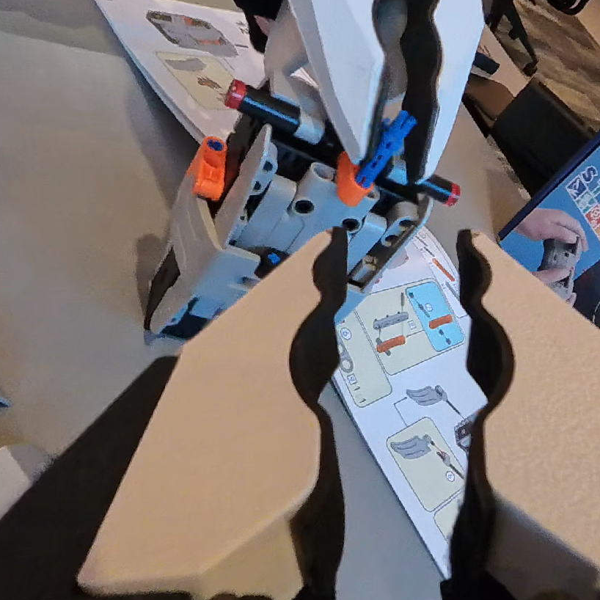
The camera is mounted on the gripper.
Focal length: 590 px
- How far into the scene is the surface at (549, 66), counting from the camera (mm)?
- 3366 mm
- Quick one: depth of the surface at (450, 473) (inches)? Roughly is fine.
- 11 in
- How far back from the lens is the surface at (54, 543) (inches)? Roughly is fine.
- 3 in
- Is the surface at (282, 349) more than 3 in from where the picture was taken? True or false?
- True
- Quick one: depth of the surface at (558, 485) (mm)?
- 68 mm
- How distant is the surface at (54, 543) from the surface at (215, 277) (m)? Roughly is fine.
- 0.12 m
